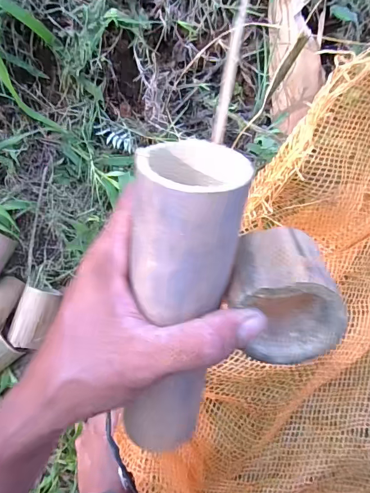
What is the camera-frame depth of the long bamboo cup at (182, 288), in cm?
23.7
